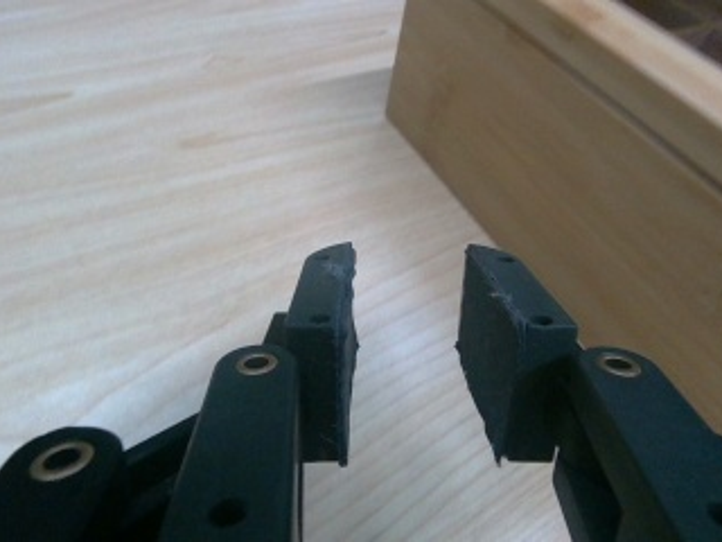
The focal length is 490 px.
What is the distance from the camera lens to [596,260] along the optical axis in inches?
6.14

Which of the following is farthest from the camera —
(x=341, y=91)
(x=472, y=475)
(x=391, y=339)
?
(x=341, y=91)

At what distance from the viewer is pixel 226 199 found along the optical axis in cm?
19.9

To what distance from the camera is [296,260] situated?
18.5 centimetres

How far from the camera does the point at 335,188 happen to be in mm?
209

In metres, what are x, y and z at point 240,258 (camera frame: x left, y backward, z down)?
(0.045, -0.182, -0.005)

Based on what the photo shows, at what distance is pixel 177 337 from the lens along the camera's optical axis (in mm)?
161

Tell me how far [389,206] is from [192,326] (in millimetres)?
92

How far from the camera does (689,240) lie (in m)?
0.127

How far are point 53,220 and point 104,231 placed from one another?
0.021 meters

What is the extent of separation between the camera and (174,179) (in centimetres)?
20.2

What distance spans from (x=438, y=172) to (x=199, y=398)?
0.137m

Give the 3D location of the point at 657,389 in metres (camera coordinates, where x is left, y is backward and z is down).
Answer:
(-0.039, -0.064, 0.016)

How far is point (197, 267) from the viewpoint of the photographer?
17.8 centimetres

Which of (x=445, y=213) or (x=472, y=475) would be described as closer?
(x=472, y=475)

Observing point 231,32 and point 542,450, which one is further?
point 231,32

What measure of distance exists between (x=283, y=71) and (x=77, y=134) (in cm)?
10.4

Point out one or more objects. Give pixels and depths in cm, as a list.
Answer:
- wooden box [605,193]: 14.5 cm
